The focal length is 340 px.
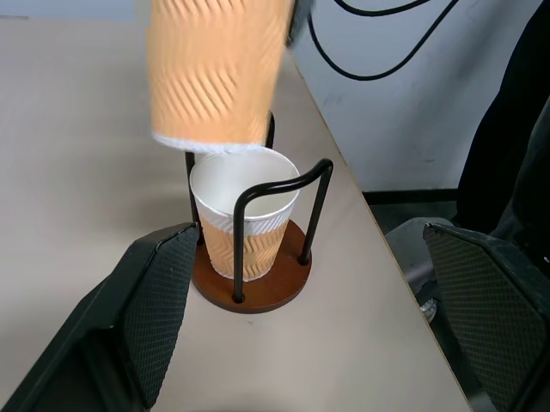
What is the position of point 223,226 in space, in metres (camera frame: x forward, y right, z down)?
(0.220, -0.033, 0.012)

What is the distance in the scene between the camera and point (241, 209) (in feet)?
0.63

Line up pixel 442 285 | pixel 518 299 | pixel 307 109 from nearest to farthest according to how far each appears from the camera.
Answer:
1. pixel 518 299
2. pixel 442 285
3. pixel 307 109

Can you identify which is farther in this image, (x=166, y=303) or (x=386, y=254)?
(x=386, y=254)

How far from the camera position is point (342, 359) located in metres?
0.24

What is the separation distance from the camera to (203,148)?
0.16 m

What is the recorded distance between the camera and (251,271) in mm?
262

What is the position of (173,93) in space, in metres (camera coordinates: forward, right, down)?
(0.151, -0.045, -0.051)

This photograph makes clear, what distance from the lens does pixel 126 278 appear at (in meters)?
0.07

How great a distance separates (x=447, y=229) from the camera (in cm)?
9.3

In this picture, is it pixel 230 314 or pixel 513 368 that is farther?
pixel 230 314

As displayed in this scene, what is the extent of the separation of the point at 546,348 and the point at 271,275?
0.23 m

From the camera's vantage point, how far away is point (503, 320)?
7.0cm

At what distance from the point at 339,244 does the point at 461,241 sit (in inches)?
9.23

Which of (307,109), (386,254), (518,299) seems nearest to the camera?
(518,299)

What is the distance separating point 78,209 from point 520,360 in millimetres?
336

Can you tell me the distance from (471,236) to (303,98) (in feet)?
1.49

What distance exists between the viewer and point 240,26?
138 millimetres

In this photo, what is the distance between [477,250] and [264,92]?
0.381ft

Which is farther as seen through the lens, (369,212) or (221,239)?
(369,212)

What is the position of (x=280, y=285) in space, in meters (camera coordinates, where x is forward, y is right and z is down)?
(0.274, 0.005, 0.063)

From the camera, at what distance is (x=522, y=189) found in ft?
1.07

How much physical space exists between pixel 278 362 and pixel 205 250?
0.357ft
